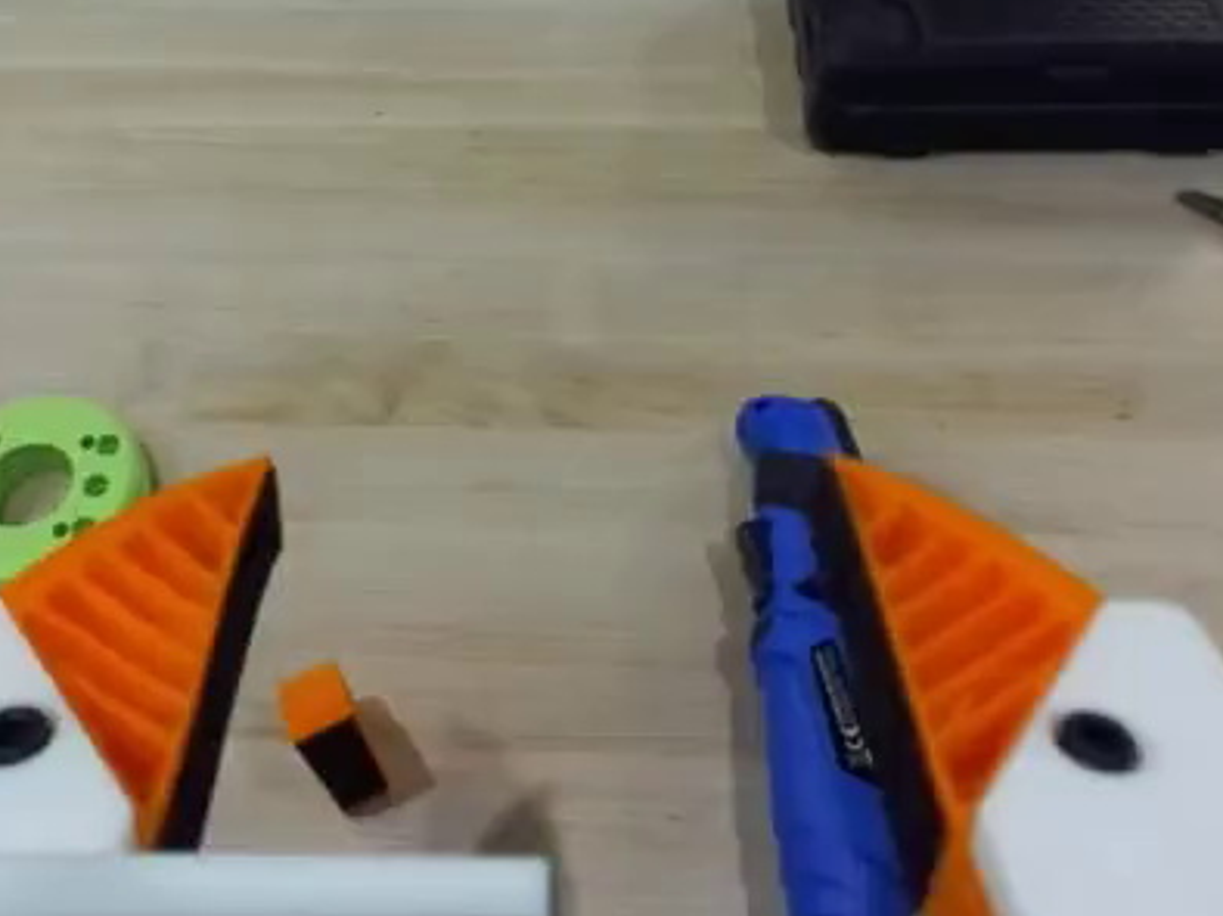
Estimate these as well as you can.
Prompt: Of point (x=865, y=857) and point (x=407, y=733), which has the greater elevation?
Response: point (x=865, y=857)

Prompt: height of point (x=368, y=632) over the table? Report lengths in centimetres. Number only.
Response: 0

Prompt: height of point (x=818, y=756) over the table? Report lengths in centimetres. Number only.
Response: 4

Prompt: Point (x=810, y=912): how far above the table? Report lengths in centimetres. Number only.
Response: 3

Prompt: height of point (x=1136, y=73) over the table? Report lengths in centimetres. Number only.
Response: 5

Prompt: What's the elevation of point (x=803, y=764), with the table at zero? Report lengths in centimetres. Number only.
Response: 4

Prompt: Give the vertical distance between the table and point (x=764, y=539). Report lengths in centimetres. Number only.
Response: 3

